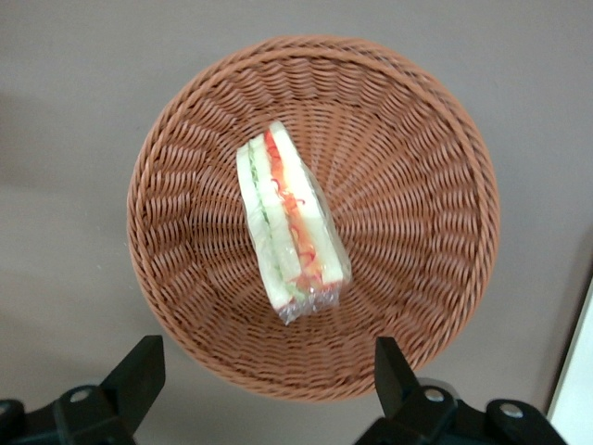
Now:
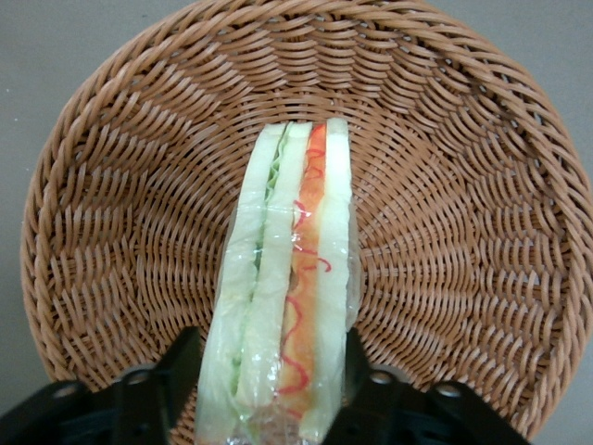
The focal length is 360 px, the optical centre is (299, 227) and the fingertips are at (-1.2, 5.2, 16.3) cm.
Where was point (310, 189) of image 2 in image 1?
[276, 168]
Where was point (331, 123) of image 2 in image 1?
[272, 127]
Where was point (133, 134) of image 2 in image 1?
[168, 196]
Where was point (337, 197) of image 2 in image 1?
[292, 164]
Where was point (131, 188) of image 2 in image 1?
[182, 230]
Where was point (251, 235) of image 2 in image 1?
[256, 207]
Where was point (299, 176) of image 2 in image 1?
[268, 165]
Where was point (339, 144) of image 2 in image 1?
[281, 136]
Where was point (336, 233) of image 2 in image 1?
[300, 183]
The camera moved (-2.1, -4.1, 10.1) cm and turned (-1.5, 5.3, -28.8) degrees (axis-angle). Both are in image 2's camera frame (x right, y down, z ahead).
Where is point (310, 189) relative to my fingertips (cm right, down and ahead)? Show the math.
Match in image 1: (276, 168)
Lens distortion: small
Corrected for the turn = (276, 168) rotated by (1.5, -5.3, 28.8) degrees = (278, 146)
Disparity in y = 146 − 189 = -43 px
Pixels from centre = 146 − 227 = -81 px
Depth = (focal length × move down − pixels from centre × move ahead) / disparity = (360 × (-4.1) − (-81) × 10.1) / (-43) = (-1476 − (-818.1)) / (-43) = -657.9 / (-43) = 15.3 cm
Right of the camera = (x − centre x) × depth / focal length = (310 − 299) × 15.3 / 360 = 0.5 cm
Down from the camera = (y − centre y) × depth / focal length = (189 − 227) × 15.3 / 360 = -1.6 cm
Offset = (right, down, depth) − fingertips = (0.5, -1.6, 15.3) − (-1.2, 5.2, 16.3) = (1.7, -6.8, -1.0) cm
If I closed now, would that point be between the fingertips? no
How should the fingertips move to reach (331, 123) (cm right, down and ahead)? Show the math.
Match in image 1: (272, 127)
Lens distortion: small
Corrected for the turn = (272, 127) rotated by (1.5, -5.3, 28.8) degrees = (294, 108)
Disparity in x = 294 − 331 = -37 px
Pixels from centre = 294 − 299 = -5 px
Depth = (focal length × move right − pixels from centre × move ahead) / disparity = (360 × (-2.1) − (-5) × 10.1) / (-37) = (-756 − (-50.5)) / (-37) = -705.5 / (-37) = 19.1 cm
Right of the camera = (x − centre x) × depth / focal length = (331 − 299) × 19.1 / 360 = 1.7 cm
Down from the camera = (y − centre y) × depth / focal length = (123 − 227) × 19.1 / 360 = -5.5 cm
Offset = (right, down, depth) − fingertips = (1.7, -5.5, 19.1) − (-1.2, 5.2, 16.3) = (2.9, -10.7, 2.8) cm
If I closed now, would that point be between the fingertips? no
